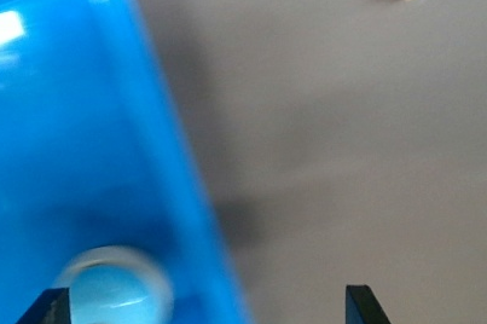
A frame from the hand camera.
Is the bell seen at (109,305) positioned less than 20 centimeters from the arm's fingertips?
Yep
